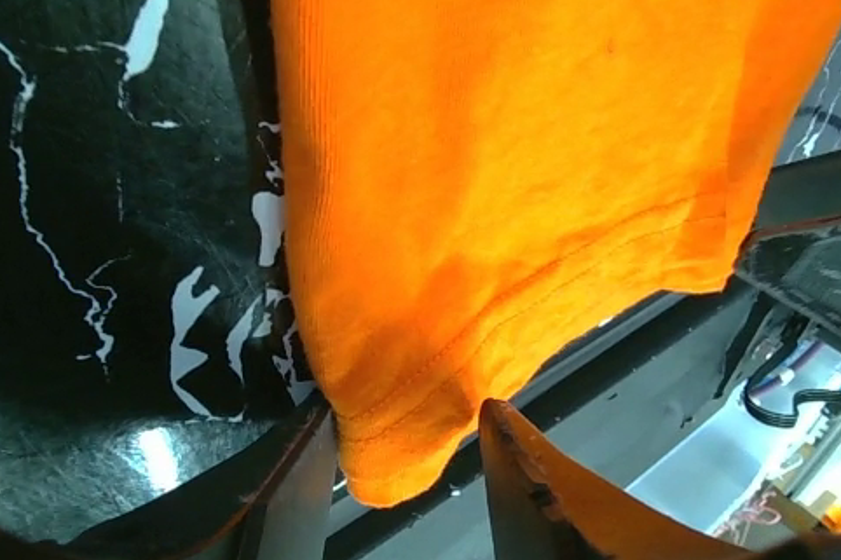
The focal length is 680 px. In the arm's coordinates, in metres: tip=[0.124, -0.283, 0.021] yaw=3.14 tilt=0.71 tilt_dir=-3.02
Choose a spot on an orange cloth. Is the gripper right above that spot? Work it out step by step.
Orange cloth: pixel (540, 93)
Going straight down, the gripper lands at: (404, 410)
Error right in the image ~ 0.034 m
Error up in the image ~ 0.061 m
Image right, in the arm's axes = (cos(yaw), sin(yaw)) = (cos(3.14), sin(3.14)) = (-1.000, 0.002)
Image up, in the arm's axes = (-sin(yaw), cos(yaw)) = (-0.002, -1.000)
Move = error right * image right + error up * image up = 0.034 * (-1.000, 0.002) + 0.061 * (-0.002, -1.000) = (-0.034, -0.061) m
New position = tip + move = (0.124, -0.283) + (-0.034, -0.061) = (0.090, -0.344) m
Distance to move = sqrt((-0.034)**2 + (-0.061)**2) = 0.070 m
Lined up (within 0.02 m)? 0.070 >= 0.02, so no
